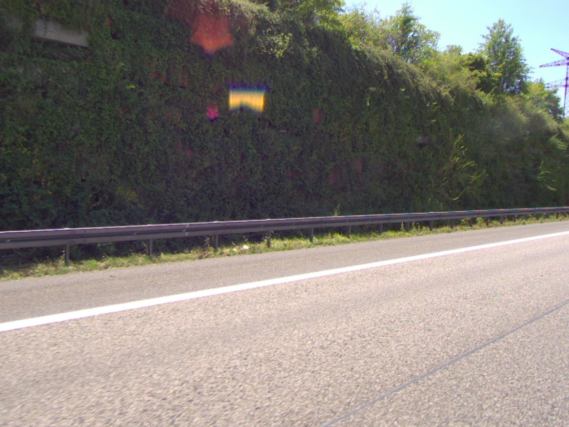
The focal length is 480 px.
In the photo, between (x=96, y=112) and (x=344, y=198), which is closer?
(x=96, y=112)

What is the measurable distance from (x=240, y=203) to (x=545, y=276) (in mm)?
9027

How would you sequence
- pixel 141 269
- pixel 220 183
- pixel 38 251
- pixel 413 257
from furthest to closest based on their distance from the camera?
pixel 220 183 > pixel 413 257 > pixel 38 251 > pixel 141 269

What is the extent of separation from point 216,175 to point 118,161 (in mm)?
3394

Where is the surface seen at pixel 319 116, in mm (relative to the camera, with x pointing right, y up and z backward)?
(1417, 3960, -20887)

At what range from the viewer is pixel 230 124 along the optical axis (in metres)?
16.7

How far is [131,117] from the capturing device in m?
13.8

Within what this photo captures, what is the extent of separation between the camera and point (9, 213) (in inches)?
419

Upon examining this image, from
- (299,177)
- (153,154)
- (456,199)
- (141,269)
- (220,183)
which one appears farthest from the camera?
(456,199)

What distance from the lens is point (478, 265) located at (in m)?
10.8

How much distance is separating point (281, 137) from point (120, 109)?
689 cm

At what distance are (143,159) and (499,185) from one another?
27618mm

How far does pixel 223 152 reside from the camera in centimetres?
1623

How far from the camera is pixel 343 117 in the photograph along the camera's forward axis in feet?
72.4

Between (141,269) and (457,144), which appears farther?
(457,144)

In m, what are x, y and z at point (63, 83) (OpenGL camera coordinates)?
(-5.99, 3.39, -12.35)

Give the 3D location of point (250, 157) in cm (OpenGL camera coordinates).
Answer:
(-122, 189, -1688)

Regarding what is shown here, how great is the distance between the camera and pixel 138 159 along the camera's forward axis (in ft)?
43.9

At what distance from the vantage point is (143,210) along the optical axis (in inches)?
527

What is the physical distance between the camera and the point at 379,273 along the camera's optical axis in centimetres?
941

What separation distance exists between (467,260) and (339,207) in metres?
8.99

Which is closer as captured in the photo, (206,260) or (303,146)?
(206,260)

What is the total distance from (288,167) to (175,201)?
5976mm
